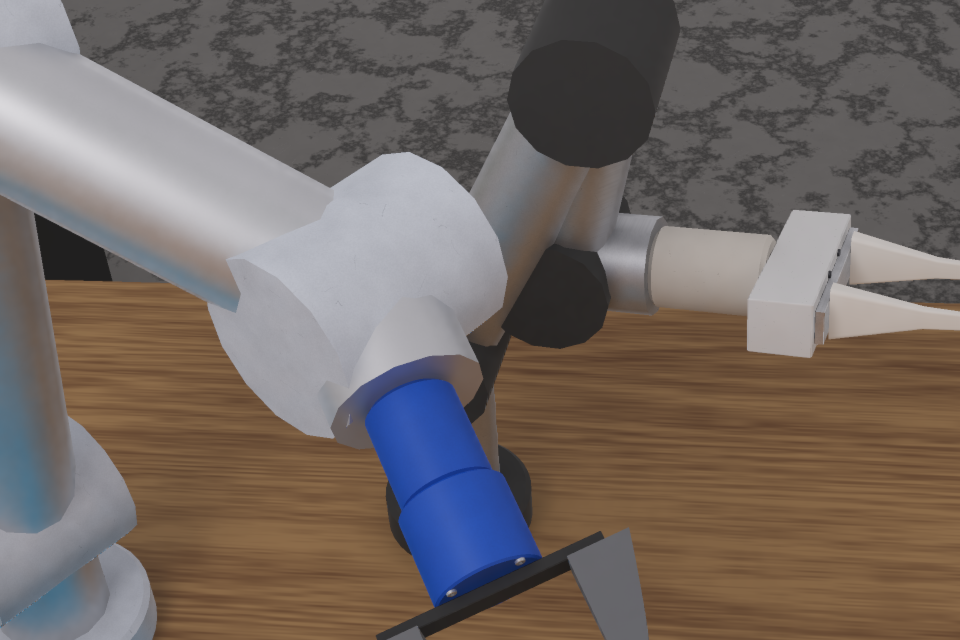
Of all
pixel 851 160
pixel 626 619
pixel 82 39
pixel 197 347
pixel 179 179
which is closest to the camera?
pixel 626 619

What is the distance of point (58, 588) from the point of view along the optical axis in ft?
3.47

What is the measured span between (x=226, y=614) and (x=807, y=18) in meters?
2.79

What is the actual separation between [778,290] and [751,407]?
36.0 centimetres

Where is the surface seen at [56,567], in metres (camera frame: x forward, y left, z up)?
(1.027, 0.285, -0.166)

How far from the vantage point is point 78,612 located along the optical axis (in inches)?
42.55

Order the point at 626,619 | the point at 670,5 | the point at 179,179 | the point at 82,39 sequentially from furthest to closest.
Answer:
the point at 82,39 → the point at 670,5 → the point at 179,179 → the point at 626,619

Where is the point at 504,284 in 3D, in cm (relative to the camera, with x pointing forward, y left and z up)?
(79.5, -1.3, 1.8)

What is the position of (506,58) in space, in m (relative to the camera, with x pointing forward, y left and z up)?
(3.529, -0.061, 0.604)

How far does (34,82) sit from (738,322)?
2.576 feet

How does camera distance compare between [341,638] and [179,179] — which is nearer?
[179,179]

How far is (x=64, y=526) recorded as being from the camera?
1022mm

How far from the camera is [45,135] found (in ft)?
2.40

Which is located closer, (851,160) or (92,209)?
(92,209)

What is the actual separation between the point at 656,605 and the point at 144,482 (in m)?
0.43

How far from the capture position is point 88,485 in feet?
3.39

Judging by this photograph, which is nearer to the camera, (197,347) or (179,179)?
(179,179)

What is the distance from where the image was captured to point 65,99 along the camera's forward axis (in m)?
0.73

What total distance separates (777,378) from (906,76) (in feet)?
7.41

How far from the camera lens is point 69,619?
1.08m

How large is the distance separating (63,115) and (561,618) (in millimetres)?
570

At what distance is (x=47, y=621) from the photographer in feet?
3.51

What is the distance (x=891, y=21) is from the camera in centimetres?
356.3
